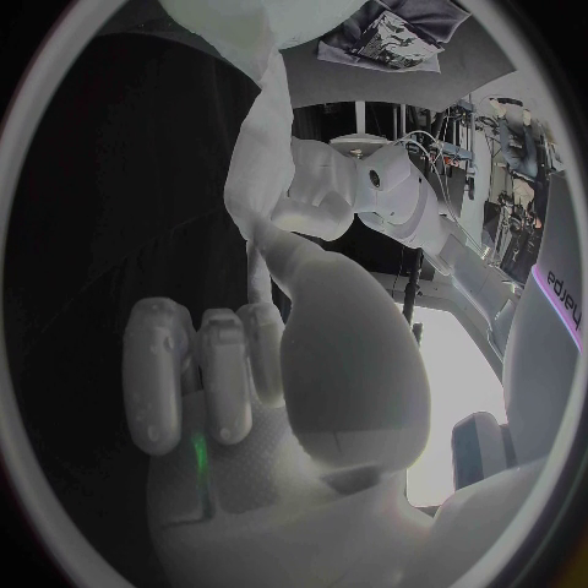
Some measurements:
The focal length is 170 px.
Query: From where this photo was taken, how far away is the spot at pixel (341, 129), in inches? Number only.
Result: 76.5
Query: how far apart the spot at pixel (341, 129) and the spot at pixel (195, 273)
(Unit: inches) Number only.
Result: 103.1
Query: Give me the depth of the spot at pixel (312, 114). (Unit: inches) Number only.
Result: 61.7
